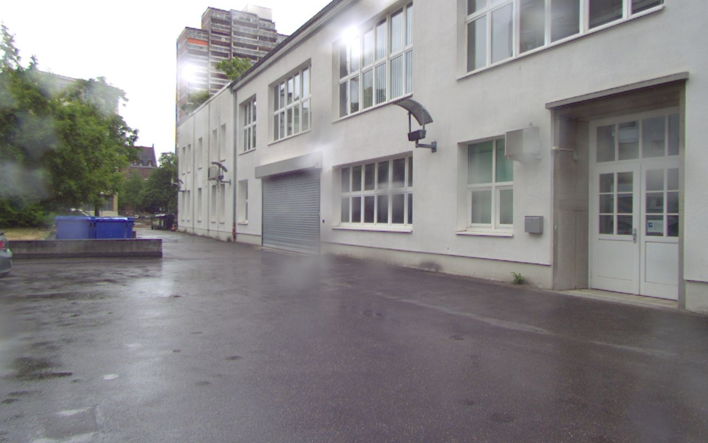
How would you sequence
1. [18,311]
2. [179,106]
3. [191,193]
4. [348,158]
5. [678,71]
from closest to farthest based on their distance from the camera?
1. [18,311]
2. [678,71]
3. [348,158]
4. [191,193]
5. [179,106]

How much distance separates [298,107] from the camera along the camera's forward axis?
22.0 metres

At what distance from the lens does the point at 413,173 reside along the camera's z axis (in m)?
13.9

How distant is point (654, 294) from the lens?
30.9 feet

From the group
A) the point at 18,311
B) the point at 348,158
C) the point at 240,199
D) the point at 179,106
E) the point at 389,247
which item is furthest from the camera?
the point at 179,106

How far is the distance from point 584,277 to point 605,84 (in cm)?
355

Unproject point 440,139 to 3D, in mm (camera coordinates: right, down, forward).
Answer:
(2181, -2000, 13003)

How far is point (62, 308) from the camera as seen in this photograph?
25.4 feet

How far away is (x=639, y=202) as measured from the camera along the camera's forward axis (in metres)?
9.60

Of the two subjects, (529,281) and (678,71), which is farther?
(529,281)

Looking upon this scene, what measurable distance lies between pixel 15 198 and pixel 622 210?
2229cm

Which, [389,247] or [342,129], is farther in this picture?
[342,129]

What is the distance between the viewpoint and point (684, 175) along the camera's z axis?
8267 millimetres

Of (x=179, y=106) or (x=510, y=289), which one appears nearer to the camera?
(x=510, y=289)

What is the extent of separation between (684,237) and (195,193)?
3287 centimetres

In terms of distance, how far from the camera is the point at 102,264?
13.9 m

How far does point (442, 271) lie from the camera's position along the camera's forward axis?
512 inches

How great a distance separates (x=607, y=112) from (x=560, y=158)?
1.15 metres

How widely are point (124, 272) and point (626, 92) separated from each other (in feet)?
37.8

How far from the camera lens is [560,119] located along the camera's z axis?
33.1 ft

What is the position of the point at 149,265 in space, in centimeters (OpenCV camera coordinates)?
(-583, 121, 1403)

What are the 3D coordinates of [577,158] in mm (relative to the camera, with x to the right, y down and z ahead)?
(4350, -1181, 10273)

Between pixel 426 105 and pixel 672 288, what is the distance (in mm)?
6509
